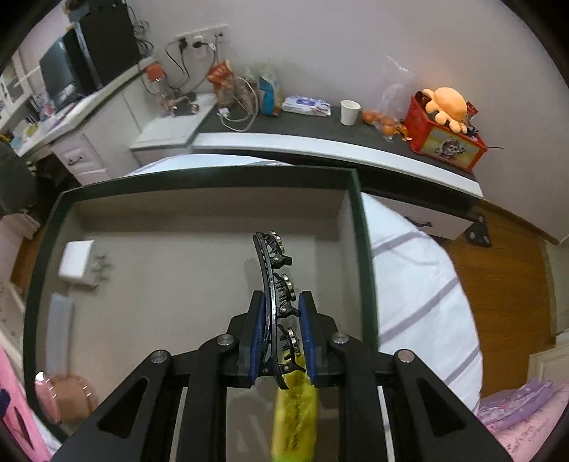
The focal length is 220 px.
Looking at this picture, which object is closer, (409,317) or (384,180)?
(409,317)

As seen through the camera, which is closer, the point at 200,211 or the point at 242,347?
the point at 242,347

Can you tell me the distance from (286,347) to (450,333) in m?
0.14

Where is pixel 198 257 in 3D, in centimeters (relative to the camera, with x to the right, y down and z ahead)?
(-6.4, 1.1, 16.2)

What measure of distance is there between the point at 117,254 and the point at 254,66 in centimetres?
89.8

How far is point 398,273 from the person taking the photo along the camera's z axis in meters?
0.15

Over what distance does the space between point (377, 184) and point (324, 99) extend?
43.7cm

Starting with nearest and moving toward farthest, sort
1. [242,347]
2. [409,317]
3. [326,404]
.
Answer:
[242,347], [326,404], [409,317]

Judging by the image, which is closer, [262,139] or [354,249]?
[354,249]

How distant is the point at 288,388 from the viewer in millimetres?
110

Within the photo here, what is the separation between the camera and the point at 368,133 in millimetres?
709

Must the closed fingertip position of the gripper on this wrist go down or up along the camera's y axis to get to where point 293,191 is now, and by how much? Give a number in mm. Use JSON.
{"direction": "up", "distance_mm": 72}

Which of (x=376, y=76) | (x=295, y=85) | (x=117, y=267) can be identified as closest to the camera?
(x=117, y=267)

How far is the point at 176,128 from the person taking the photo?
70.1 cm

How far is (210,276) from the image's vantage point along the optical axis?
156mm

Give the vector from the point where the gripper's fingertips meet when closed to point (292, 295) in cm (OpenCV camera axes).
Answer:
(0.5, -0.8, -0.9)

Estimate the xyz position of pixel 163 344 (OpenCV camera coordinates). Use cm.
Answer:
(-8.6, 7.4, 13.3)

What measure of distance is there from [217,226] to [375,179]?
0.69 metres

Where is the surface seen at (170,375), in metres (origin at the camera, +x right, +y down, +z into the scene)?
(-0.040, 0.047, 0.061)

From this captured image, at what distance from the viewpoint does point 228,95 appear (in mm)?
752

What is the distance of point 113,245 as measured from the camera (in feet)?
0.55

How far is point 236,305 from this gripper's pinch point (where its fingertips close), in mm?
37

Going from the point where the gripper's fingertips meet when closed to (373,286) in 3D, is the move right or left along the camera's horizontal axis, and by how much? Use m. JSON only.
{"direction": "right", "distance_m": 0.043}

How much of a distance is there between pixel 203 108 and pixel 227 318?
0.92 meters

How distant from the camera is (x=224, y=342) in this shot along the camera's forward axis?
0.248 ft

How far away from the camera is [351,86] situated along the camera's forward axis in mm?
683

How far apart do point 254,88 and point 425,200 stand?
0.79m
